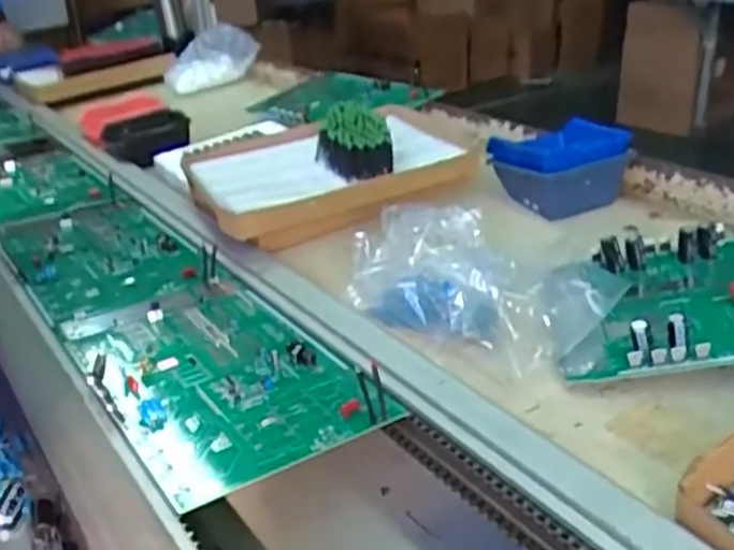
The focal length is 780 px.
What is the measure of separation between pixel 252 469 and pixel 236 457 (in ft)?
0.062

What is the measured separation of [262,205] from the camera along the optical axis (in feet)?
2.860

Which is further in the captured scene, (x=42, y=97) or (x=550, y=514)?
(x=42, y=97)

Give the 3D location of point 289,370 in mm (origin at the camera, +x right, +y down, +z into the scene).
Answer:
(-65, 80, 660)

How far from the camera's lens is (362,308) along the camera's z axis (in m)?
0.752

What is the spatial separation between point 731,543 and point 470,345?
0.274 m

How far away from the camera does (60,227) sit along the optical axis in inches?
39.34

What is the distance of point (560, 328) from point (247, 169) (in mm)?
495

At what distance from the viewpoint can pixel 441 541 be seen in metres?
0.636

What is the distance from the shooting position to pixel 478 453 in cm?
53.3

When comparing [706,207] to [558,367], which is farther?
[706,207]

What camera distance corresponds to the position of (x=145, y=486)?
20.52 inches

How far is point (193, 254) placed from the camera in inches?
35.76

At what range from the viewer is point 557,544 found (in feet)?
1.574

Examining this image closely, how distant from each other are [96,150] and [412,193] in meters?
0.692

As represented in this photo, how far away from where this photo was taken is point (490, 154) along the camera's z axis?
93.3 cm

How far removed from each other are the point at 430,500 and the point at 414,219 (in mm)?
249

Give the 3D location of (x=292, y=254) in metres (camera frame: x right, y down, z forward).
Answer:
(-0.087, -0.025, 0.923)

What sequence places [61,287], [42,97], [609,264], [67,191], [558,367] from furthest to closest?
[42,97] > [67,191] > [61,287] > [609,264] > [558,367]

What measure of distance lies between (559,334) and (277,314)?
26.8cm

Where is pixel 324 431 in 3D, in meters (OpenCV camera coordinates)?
(-0.032, 0.115, 0.576)

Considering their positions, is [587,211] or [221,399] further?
[587,211]

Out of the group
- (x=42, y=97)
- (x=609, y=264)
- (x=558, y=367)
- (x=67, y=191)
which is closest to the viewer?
(x=558, y=367)
